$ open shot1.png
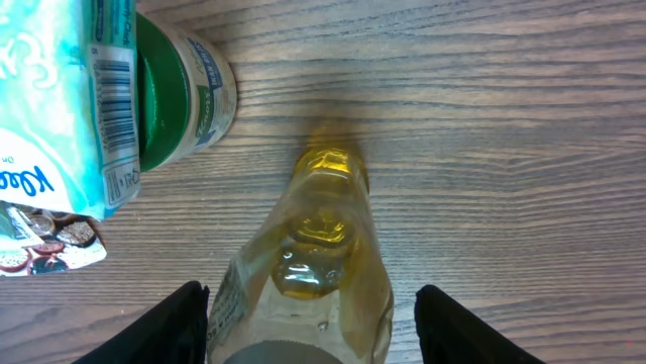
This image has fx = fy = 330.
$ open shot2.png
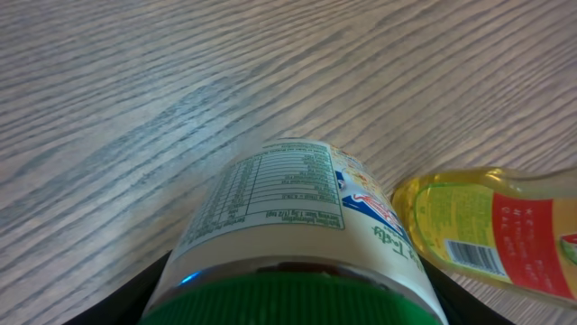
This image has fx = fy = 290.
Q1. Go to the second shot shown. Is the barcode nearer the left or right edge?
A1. Right.

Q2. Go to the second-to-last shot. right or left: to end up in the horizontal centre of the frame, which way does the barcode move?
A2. Right.

